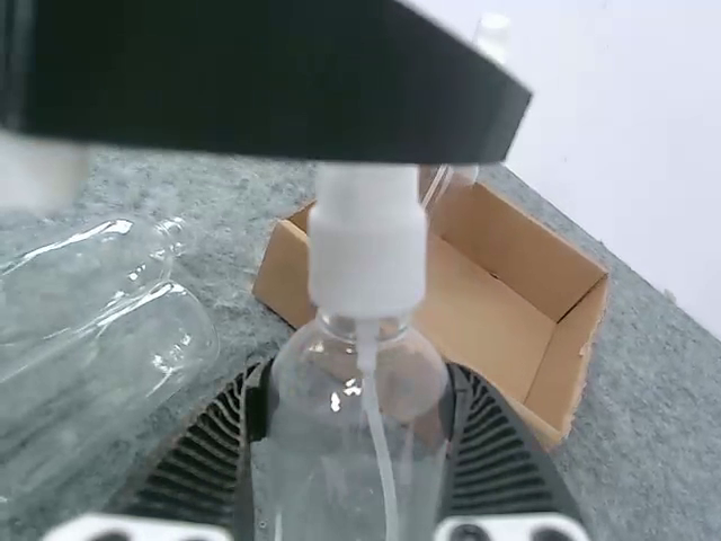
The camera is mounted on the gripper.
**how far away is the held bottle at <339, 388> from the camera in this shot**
10.8 cm

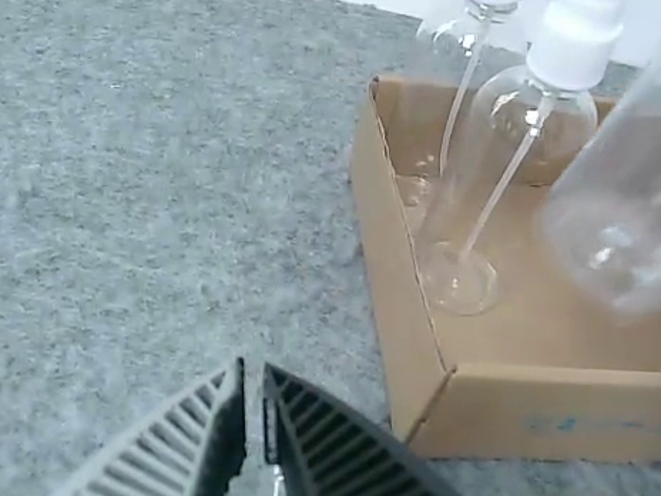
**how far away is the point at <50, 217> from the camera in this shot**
32.4 cm

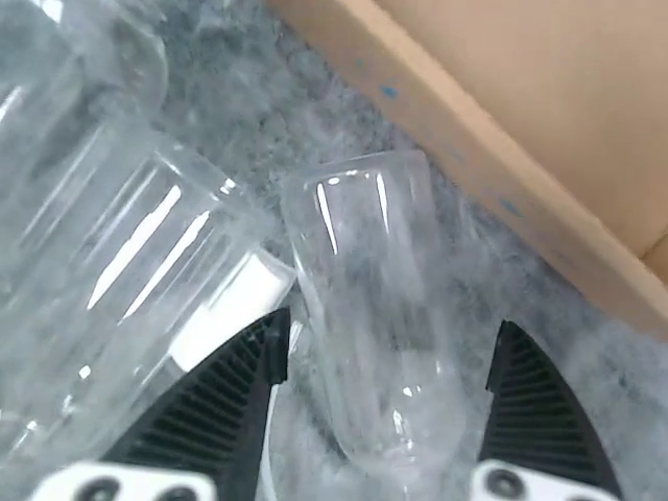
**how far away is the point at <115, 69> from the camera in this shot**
14.9 cm

